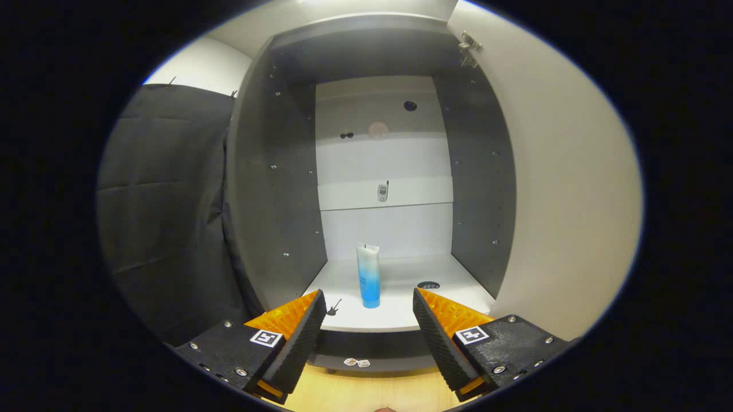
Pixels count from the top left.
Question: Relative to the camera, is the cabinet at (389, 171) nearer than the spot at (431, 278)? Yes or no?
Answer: no

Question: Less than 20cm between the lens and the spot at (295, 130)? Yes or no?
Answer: no

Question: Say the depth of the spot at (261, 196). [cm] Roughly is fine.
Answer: Maybe 23cm.

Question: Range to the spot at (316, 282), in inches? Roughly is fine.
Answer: The camera is 14in from the spot at (316, 282).

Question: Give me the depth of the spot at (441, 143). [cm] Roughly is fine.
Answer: It's about 43cm away.

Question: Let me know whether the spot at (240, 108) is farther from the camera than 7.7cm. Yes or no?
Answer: yes

